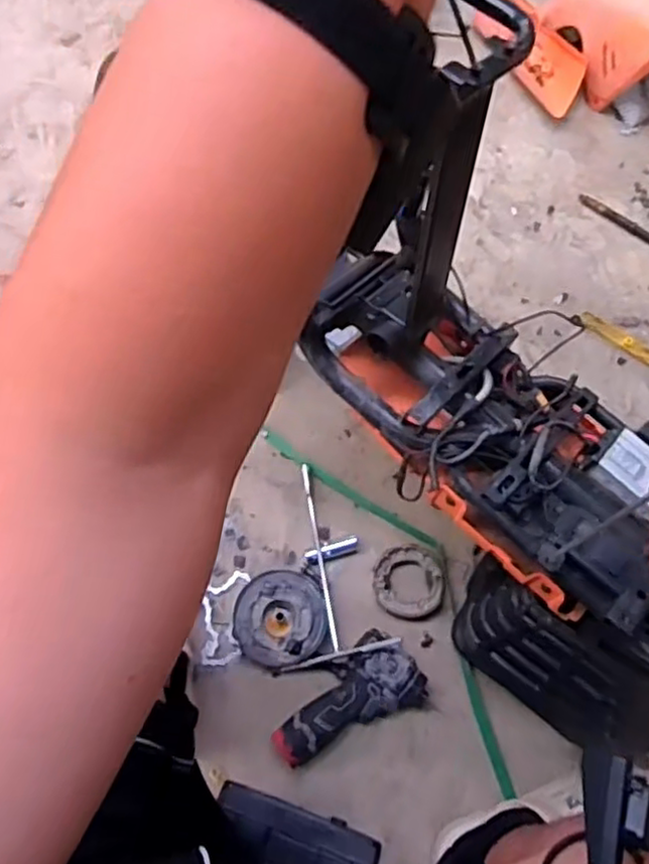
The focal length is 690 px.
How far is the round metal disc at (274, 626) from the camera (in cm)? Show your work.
Edges: (280, 569), (280, 668)
Real size ≈ 14.0 cm
Size in pixels = 668 − 569 = 99 px
Depth = focal length × real size / size in pixels = 690 × 14.0 / 99 = 97.6 cm
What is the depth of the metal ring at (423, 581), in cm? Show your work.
Edges: (408, 544), (408, 621)
Real size ≈ 11.1 cm
Size in pixels = 621 − 544 = 77 px
Depth = focal length × real size / size in pixels = 690 × 11.1 / 77 = 99.5 cm
